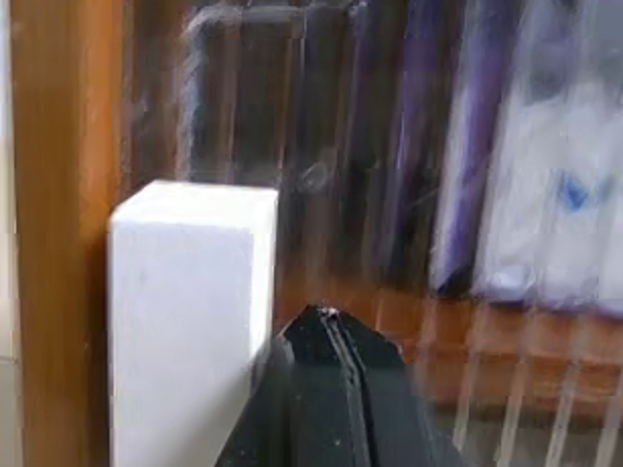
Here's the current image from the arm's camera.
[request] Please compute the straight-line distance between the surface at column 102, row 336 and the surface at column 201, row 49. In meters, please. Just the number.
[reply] 0.040
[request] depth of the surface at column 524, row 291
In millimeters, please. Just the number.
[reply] 127
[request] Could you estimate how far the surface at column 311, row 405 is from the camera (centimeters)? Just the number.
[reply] 8.0
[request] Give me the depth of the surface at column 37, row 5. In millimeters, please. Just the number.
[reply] 93
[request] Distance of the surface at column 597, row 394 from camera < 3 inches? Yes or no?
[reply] No.
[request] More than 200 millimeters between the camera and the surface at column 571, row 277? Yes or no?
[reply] No.
